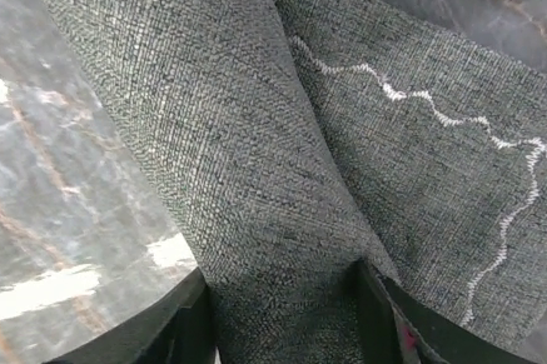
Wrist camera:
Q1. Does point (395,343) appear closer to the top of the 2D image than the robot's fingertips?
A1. no

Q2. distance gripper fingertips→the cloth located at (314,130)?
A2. 4.6 centimeters

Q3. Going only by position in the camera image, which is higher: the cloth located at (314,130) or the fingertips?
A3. the cloth located at (314,130)

